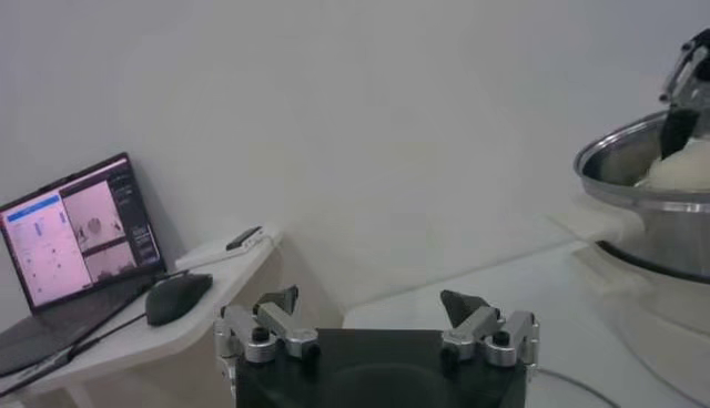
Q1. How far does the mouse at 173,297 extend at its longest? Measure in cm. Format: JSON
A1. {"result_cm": 9.2}

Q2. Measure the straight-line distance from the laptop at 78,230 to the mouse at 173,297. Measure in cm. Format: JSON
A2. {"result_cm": 44.4}

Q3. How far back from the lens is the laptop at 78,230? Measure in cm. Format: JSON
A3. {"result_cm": 74.2}

